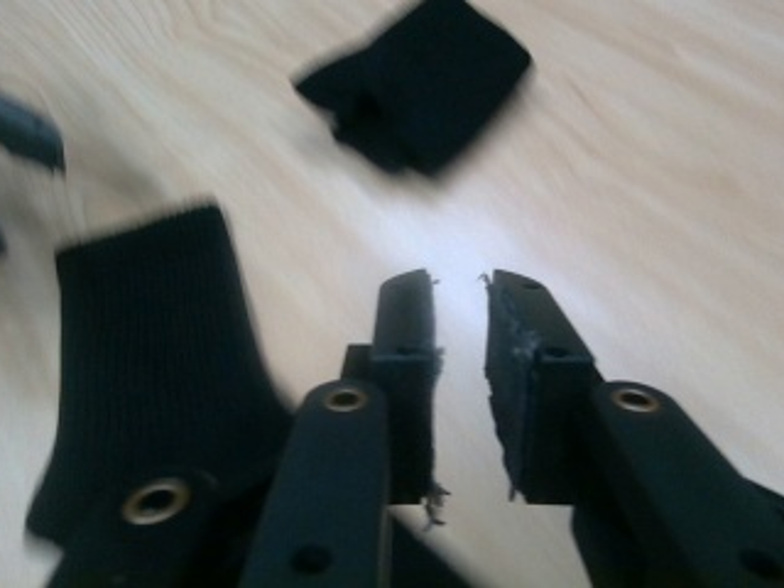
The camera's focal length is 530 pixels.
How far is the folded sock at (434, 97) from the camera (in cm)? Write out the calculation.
Actual size ≈ 6.7 cm
Endpoints: (375, 38), (476, 139)
Apparent size = sqrt((476 - 375)^2 + (139 - 38)^2) = 143 px
Depth = focal length * actual size / apparent size = 530 * 6.7 / 143 = 24.8 cm
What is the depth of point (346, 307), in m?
0.22
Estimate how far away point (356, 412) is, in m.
0.07
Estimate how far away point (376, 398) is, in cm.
7.3
